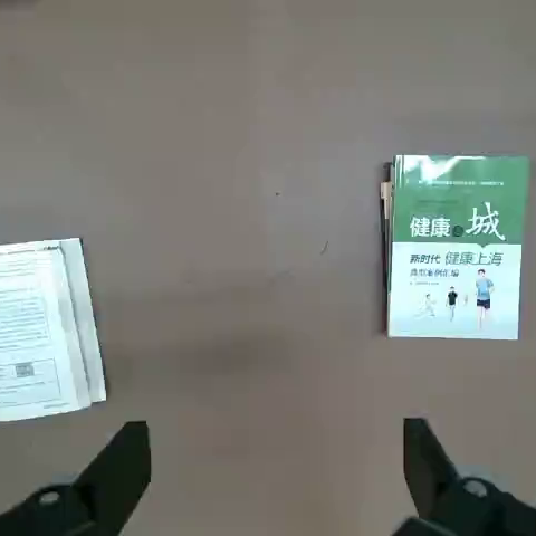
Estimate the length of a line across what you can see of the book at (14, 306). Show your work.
True size ≈ 24.2 cm
Edges: (8, 245), (26, 418)
Size in the image = √((26 - 8)² + (418 - 245)²) = 174 px
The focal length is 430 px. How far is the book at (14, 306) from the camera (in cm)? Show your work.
Distance from the camera = focal length · true size / size in the image = 430 · 24.2 / 174 = 59.8 cm
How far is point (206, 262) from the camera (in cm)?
61.0
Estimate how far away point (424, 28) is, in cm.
57.7
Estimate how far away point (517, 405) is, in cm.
62.8
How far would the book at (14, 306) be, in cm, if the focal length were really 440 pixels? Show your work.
Distance from the camera = focal length · true size / size in the image = 440 · 24.2 / 174 = 61.2 cm
